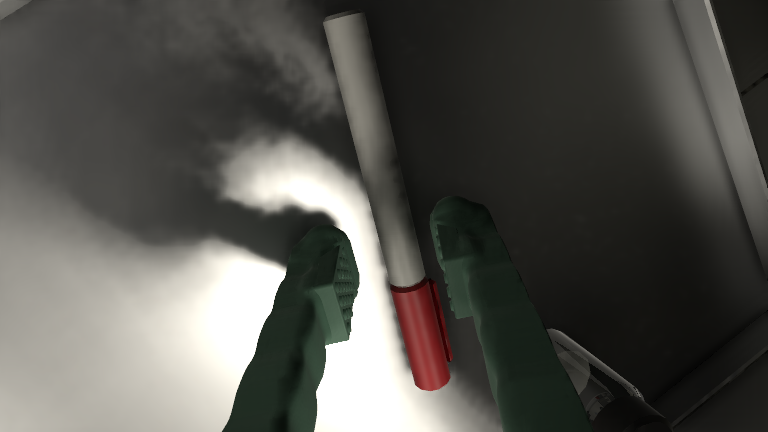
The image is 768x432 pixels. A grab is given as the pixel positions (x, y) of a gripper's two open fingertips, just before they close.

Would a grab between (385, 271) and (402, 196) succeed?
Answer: No

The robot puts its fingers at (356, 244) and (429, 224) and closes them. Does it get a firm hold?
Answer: Yes

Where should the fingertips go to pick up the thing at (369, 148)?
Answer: [[339, 230], [435, 200]]

